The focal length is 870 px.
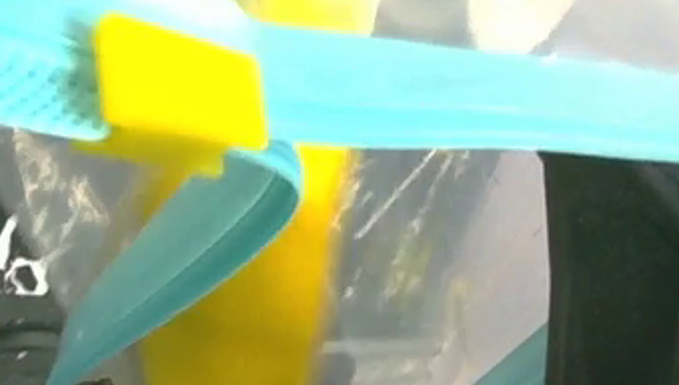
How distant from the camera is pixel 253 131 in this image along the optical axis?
9.1 centimetres

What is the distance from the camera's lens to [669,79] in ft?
0.447

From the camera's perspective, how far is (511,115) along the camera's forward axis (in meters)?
0.113

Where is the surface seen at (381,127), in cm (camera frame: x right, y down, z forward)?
(0.5, -0.7, 10.2)

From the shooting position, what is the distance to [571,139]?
0.389 ft

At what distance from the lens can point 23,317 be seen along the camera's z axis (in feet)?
1.280

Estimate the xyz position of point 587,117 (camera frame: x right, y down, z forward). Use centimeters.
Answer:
(3.3, -1.0, 12.1)

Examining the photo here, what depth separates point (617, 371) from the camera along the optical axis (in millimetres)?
154

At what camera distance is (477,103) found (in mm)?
110

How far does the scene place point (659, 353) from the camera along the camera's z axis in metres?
0.148

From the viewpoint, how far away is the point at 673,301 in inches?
5.70

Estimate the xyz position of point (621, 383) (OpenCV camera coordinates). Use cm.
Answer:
(5.0, 3.4, 15.4)
